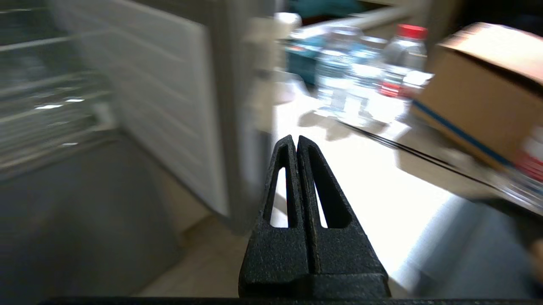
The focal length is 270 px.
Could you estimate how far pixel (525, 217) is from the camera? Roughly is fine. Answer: approx. 17 in
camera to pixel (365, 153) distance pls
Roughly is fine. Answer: approx. 22 in
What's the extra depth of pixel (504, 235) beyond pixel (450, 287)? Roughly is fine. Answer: approx. 2 in
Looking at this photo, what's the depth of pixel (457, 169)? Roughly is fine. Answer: approx. 21 in
